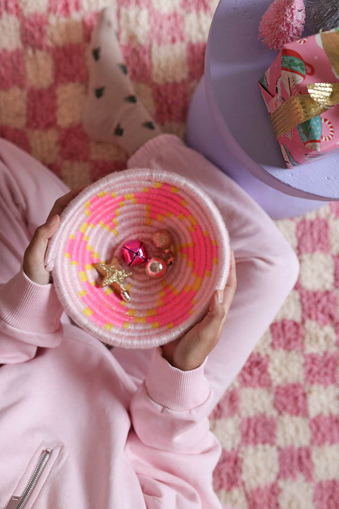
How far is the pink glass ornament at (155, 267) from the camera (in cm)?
60.6
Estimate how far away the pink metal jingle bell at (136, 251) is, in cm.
60.6
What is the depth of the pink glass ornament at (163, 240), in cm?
61.5
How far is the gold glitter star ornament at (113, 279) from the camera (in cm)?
59.4
